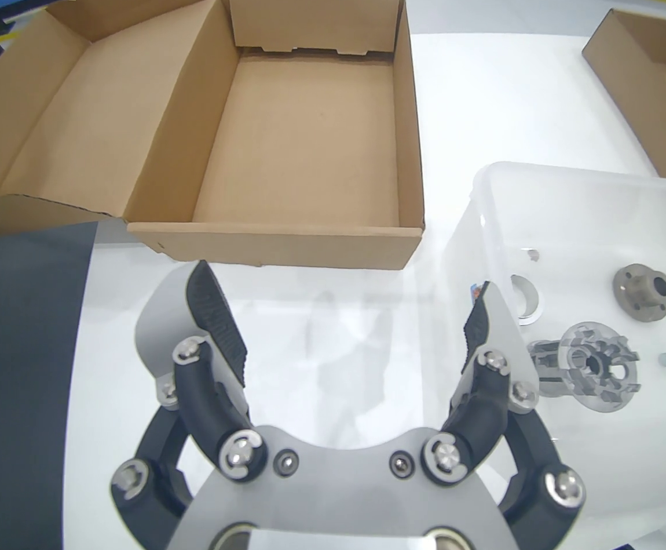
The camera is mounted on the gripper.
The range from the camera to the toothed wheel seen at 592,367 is 17.2 cm.
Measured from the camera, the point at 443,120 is 31.6 cm away.
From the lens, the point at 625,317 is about 23.8 cm away.
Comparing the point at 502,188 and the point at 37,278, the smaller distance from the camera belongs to the point at 502,188.
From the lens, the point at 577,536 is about 18.3 cm away.
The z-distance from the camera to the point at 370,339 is 23.1 cm.
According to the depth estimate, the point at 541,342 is 22.2 cm from the camera.
